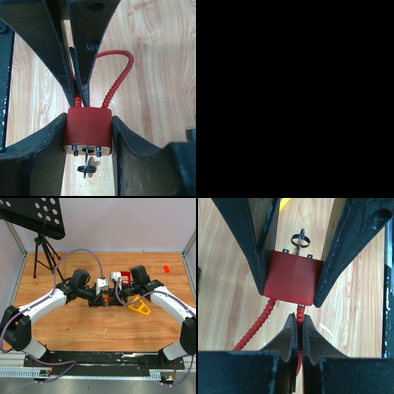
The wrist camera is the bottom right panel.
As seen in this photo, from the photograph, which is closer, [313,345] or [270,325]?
[313,345]

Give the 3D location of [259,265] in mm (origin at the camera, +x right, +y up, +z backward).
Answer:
(-20, 16, -96)

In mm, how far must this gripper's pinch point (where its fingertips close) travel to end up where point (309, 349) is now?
71

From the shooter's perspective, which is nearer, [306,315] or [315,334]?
[315,334]

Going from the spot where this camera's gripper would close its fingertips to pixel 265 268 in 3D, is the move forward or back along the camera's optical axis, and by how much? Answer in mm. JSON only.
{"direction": "back", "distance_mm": 45}

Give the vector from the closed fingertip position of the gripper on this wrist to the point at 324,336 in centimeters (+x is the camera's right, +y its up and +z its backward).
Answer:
(4.6, -5.1, -15.5)

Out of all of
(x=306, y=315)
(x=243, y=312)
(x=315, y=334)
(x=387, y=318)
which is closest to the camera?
(x=315, y=334)

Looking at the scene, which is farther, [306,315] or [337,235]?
[306,315]

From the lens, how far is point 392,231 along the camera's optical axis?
367mm

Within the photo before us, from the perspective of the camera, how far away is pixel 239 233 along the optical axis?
79 mm

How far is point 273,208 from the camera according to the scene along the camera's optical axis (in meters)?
0.097

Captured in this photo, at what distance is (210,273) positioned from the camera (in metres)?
0.288

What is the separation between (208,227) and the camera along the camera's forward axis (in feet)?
0.987

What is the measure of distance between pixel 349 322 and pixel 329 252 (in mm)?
254

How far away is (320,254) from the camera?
12.99 inches

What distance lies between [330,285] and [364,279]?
259mm

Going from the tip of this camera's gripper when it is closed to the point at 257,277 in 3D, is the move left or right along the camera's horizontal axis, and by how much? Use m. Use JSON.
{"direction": "left", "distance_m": 0.027}

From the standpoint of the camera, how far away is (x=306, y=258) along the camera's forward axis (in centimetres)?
10.7

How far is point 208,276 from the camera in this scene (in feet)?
0.942

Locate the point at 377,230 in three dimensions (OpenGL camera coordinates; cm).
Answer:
(3.4, 2.7, -7.2)

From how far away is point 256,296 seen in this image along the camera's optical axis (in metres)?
0.295

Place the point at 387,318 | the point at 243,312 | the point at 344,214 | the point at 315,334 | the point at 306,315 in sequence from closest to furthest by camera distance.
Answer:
the point at 344,214
the point at 315,334
the point at 306,315
the point at 243,312
the point at 387,318

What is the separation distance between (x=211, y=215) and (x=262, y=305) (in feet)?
0.580

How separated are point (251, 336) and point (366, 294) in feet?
0.881

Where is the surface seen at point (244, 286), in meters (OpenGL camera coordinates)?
(-0.085, 0.016, -0.294)

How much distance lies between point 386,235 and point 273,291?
0.350 m

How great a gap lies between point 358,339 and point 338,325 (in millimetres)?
45
